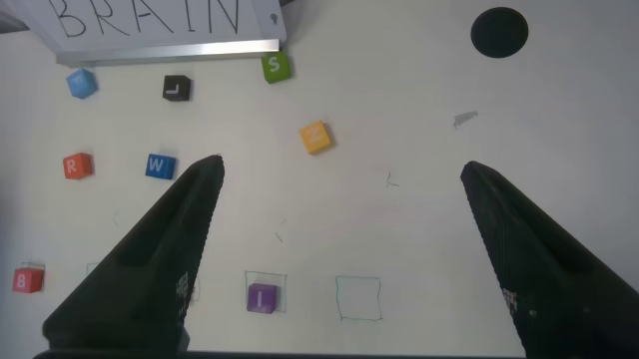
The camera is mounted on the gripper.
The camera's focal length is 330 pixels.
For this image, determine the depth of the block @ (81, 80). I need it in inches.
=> 17.4 in
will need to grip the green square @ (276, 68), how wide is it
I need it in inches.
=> 1.2 in
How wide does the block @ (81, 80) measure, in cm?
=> 3.5 cm
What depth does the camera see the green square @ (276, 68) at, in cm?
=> 38.7 cm
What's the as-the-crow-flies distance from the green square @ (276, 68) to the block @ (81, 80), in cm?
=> 28.1 cm
